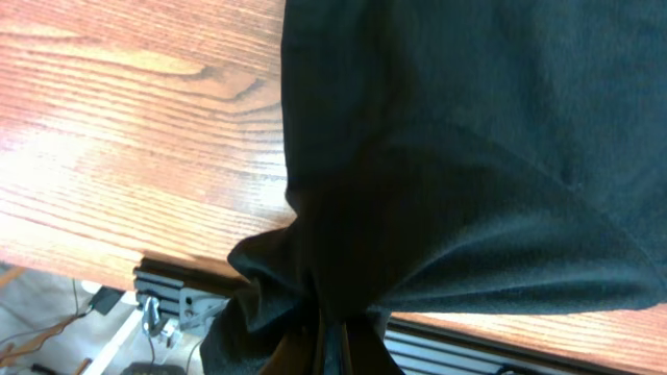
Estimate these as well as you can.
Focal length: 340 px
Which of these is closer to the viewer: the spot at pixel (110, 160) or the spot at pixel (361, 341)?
The spot at pixel (361, 341) is in front.

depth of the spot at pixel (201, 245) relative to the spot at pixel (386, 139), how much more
My estimate is 118 mm.

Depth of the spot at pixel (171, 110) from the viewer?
It's roughly 264 mm from the lens.

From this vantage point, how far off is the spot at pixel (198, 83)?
Estimated at 251 mm.

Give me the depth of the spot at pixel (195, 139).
Roughly 274 mm from the viewpoint.

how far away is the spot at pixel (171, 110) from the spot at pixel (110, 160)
82 mm

